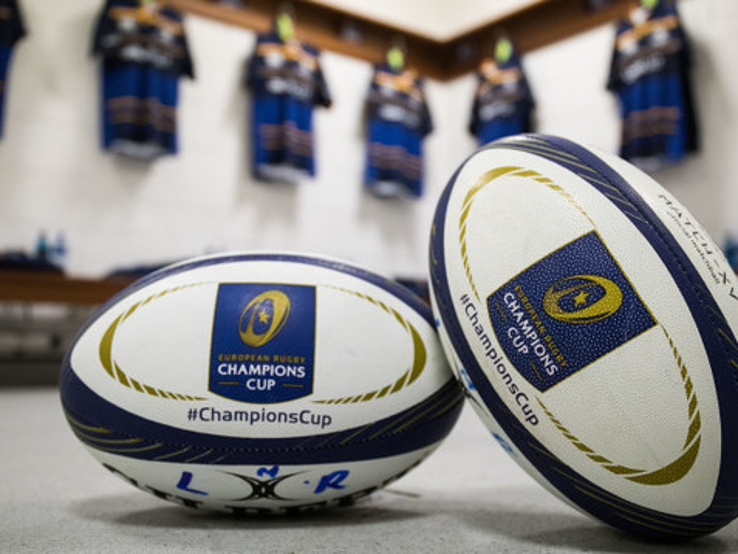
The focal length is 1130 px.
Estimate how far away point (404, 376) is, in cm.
81.6
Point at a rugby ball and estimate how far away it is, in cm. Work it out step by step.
Pixel: (604, 336)
Edge pixels: (477, 150), (727, 522)
Size in the image = sqrt((727 - 477)^2 + (522 - 150)^2) = 448 px
Actual size ≈ 28.6 cm
Depth = focal length * actual size / size in the image = 1130 * 28.6 / 448 = 72.1 cm
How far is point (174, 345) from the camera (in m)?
0.787
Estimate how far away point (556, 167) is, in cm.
76.5
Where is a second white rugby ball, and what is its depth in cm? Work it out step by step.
Pixel: (259, 384)
Edge pixels: (61, 384), (457, 384)
Size in the image = 457 - 61 = 396 px
Actual size ≈ 27.9 cm
Depth = focal length * actual size / size in the image = 1130 * 27.9 / 396 = 79.6 cm
